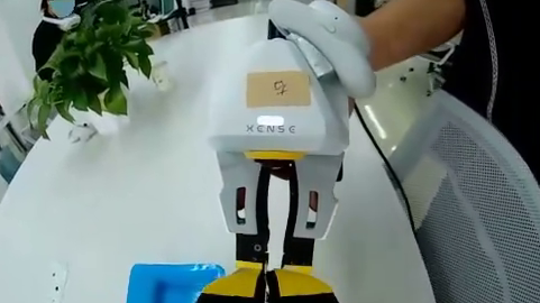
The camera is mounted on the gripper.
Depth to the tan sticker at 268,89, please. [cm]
8.9 cm
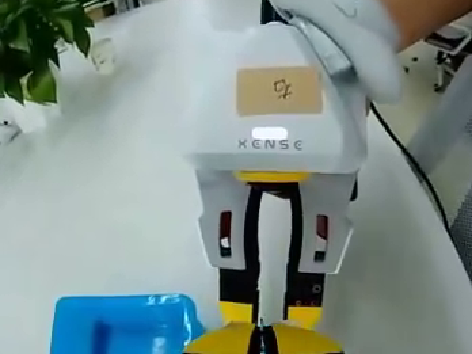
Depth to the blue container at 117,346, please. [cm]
20.1 cm
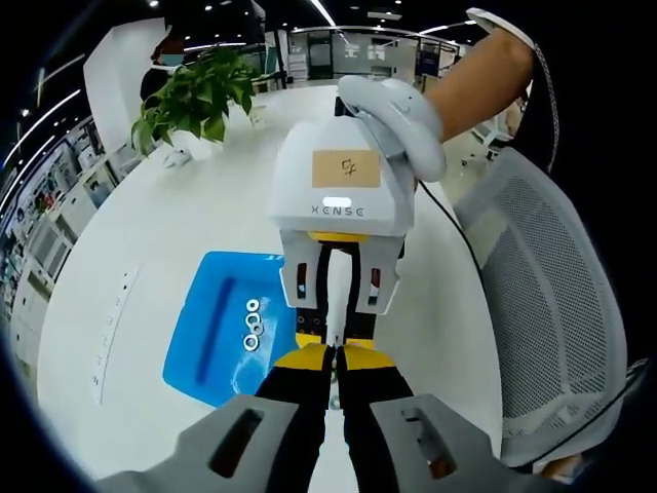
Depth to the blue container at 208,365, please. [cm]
19.3 cm
